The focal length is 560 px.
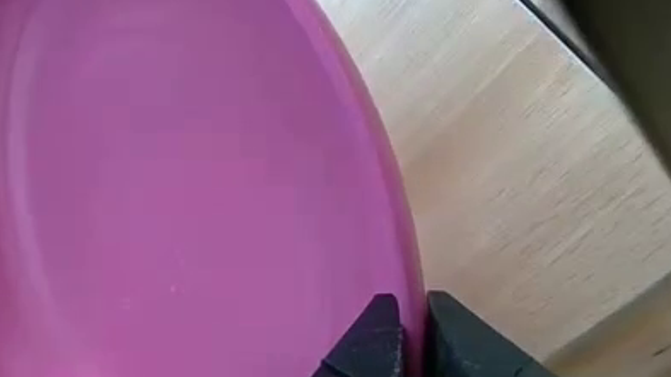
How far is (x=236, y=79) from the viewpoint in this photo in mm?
131

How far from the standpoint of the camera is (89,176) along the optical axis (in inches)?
7.06

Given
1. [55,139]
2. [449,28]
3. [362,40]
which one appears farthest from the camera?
[362,40]

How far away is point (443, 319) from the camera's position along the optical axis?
0.289 ft

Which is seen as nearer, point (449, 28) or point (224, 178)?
point (224, 178)

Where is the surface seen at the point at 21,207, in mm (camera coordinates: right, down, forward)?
(-111, 7, 201)

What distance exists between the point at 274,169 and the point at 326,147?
0.068 feet

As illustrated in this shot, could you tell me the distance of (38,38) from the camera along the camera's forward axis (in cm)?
17.4

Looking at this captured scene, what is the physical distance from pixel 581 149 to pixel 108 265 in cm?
15.2

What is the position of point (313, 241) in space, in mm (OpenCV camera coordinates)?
(-5, 12, 127)

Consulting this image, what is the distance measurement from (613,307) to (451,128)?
0.080 meters

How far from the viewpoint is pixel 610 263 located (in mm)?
153

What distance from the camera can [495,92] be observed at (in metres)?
0.189

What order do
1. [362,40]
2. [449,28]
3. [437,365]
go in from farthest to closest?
[362,40]
[449,28]
[437,365]

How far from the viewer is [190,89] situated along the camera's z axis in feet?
0.471

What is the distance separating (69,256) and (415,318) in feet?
0.479

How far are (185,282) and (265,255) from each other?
0.118 ft

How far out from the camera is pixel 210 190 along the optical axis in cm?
14.9

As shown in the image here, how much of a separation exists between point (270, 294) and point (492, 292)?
0.070 meters

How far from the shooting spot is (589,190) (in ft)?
0.506

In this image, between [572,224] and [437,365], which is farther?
[572,224]

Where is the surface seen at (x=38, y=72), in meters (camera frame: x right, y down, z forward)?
(-0.092, -0.036, 0.179)
